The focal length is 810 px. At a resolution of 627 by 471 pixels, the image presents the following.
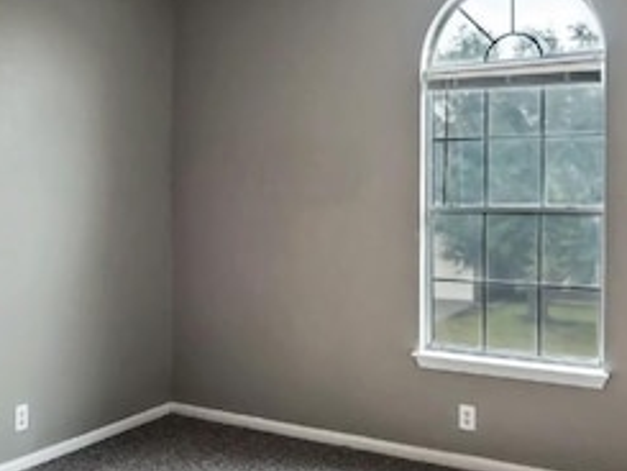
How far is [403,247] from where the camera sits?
4.23 metres

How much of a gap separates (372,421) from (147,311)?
57.3 inches

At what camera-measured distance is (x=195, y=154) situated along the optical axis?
15.8 ft

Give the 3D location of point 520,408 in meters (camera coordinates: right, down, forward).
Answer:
(0.98, 0.82, 3.97)

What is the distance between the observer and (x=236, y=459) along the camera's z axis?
164 inches

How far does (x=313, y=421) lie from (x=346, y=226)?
3.59 feet

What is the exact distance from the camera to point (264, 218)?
4608 mm

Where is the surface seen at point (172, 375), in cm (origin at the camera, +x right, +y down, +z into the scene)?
(-87, 85, 497)

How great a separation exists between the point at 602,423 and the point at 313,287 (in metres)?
1.58

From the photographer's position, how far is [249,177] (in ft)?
15.2

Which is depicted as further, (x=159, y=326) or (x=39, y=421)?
(x=159, y=326)

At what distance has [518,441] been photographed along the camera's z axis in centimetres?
399

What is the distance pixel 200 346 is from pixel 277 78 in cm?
166

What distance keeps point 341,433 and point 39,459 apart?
62.0 inches

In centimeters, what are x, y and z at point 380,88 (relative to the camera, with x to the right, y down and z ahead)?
(34, -77, 425)

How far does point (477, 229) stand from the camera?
413 cm

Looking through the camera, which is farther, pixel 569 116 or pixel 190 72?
pixel 190 72

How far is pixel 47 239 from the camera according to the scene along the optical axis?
160 inches

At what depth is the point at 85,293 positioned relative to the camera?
14.1 ft

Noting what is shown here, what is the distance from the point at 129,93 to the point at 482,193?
6.67 ft

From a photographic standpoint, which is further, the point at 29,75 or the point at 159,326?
the point at 159,326
